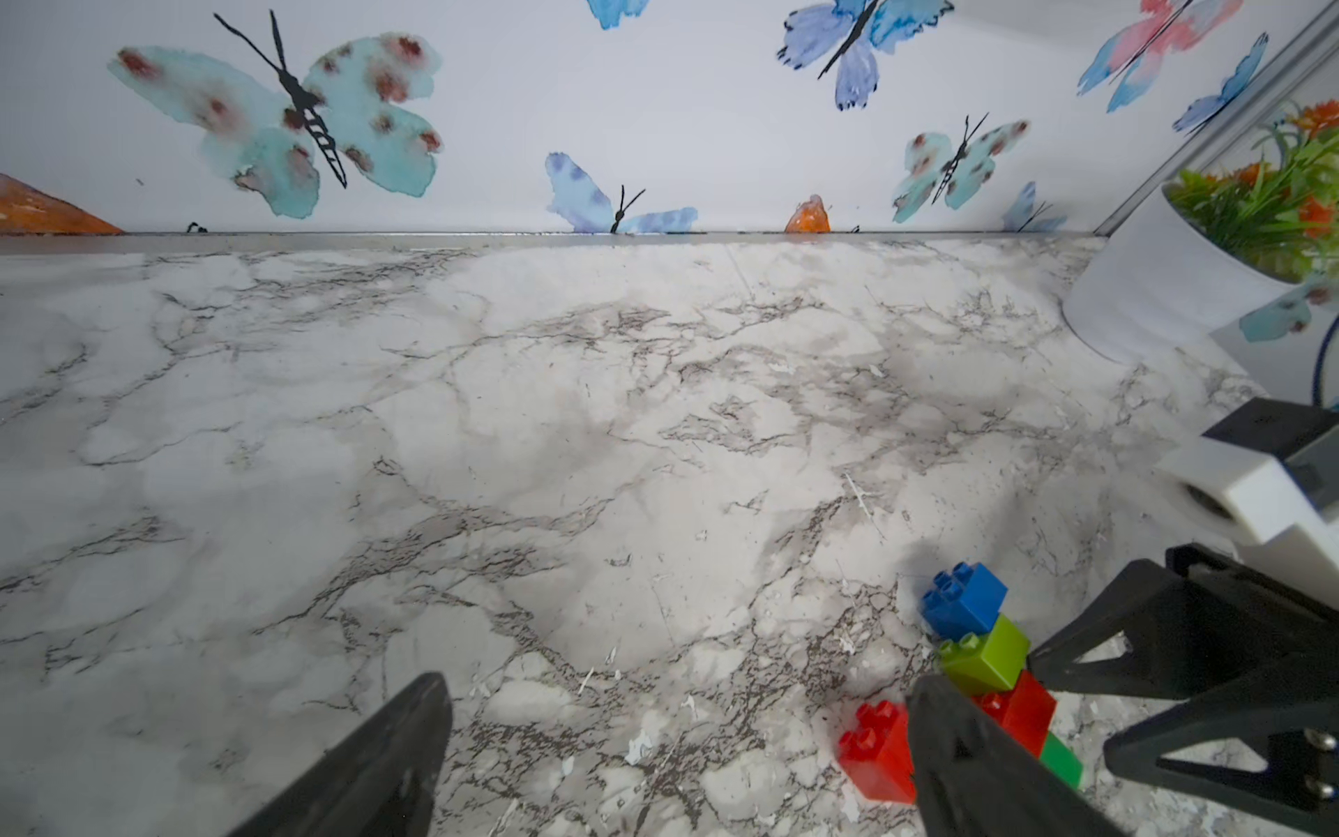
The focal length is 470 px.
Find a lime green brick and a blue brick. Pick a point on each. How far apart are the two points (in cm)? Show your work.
Lime green brick: at (983, 664), depth ≈ 23.1 cm
Blue brick: at (959, 608), depth ≈ 24.7 cm
Difference in the image plane ≈ 2.0 cm
Depth difference = 24.7 - 23.1 = 1.6 cm
Distance = √(difference in the image plane² + depth difference²) = √(2.0² + 1.6²) = 2.6 cm
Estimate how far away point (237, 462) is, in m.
0.229
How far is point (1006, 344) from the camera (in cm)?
44.0
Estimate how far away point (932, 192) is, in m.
0.497
